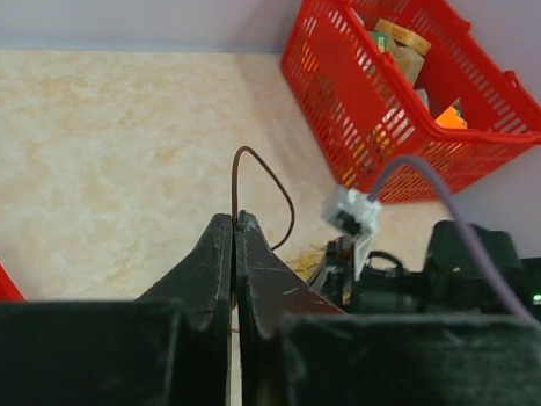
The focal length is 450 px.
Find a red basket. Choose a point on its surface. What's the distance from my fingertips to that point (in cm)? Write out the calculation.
Where the fingertips would meet: pixel (235, 225), depth ≈ 14.9 cm
Red basket: pixel (367, 116), depth ≈ 73.1 cm
Ahead = object depth - fingertip depth = 73.1 - 14.9 = 58.2 cm
Right of the fingertips ≈ 21.7 cm
Down from the fingertips ≈ -10.0 cm
Total distance = √(ahead² + right² + down²) = √(58.2² + 21.7² + (-10.0)²) = 62.9 cm
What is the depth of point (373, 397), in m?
0.030
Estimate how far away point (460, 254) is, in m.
0.362
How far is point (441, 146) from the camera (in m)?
0.656
